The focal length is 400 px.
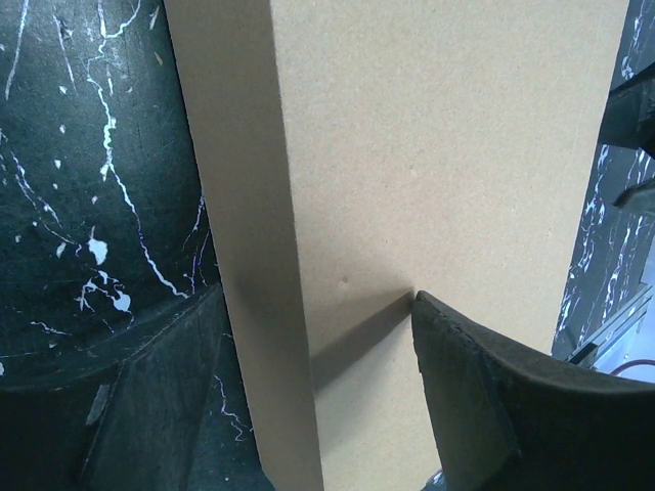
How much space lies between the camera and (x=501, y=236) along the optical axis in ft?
0.57

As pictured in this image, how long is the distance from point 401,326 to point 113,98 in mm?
125

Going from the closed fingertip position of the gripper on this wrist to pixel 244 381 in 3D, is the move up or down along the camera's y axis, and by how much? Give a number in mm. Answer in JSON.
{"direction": "down", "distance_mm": 43}

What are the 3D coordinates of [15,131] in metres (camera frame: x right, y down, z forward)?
(-0.088, -0.034, 0.114)

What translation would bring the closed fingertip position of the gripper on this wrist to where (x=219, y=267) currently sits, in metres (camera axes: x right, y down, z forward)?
(-0.039, -0.011, 0.014)

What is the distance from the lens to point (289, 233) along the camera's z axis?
0.358 ft

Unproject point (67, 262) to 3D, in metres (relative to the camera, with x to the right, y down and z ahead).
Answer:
(-0.084, 0.005, 0.132)

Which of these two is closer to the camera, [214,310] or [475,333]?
[475,333]

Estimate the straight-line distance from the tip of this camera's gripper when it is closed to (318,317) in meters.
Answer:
0.03

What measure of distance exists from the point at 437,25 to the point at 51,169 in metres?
0.12

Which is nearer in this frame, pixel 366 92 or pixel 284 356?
pixel 366 92

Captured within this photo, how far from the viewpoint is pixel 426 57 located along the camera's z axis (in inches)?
4.51

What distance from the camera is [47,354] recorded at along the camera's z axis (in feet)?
0.45

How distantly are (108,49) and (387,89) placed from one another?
8.5 centimetres

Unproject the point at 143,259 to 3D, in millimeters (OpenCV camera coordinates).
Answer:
(-65, 4, 147)

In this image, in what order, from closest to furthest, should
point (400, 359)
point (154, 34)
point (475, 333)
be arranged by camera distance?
point (475, 333), point (154, 34), point (400, 359)

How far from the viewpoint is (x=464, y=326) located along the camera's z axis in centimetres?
10.3

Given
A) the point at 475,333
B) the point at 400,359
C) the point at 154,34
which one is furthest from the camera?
the point at 400,359

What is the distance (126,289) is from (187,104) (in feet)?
0.23

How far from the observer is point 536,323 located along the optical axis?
0.23 metres

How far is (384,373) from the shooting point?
6.00 inches

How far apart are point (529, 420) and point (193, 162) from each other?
0.13m

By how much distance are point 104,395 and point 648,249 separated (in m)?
0.71

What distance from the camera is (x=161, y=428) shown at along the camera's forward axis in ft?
0.31

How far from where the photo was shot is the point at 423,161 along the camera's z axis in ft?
0.42

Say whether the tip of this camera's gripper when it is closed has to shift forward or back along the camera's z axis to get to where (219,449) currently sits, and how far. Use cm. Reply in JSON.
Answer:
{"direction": "forward", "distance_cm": 5.0}
